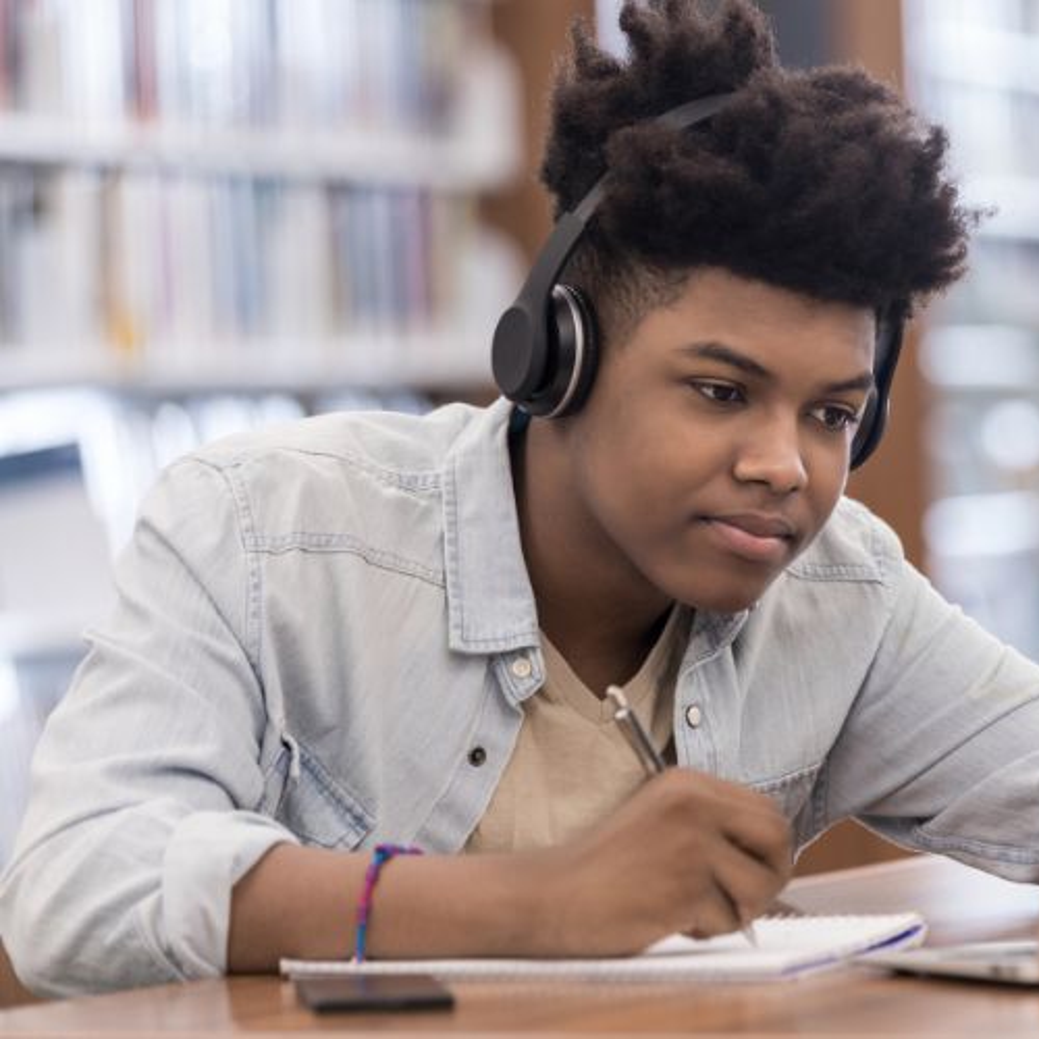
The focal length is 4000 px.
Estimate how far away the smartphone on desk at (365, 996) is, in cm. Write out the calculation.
Edge pixels: (294, 994), (452, 992)
True size ~ 7.4 cm
Apparent size = sqrt((452 - 294)**2 + (994 - 992)**2) = 158 px
Depth = focal length * true size / apparent size = 4000 * 7.4 / 158 = 187.3 cm
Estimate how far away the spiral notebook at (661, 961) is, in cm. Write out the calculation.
Edge pixels: (285, 961), (919, 941)
True size ~ 31.0 cm
Apparent size = sqrt((919 - 285)**2 + (961 - 941)**2) = 634 px
Depth = focal length * true size / apparent size = 4000 * 31.0 / 634 = 195.6 cm
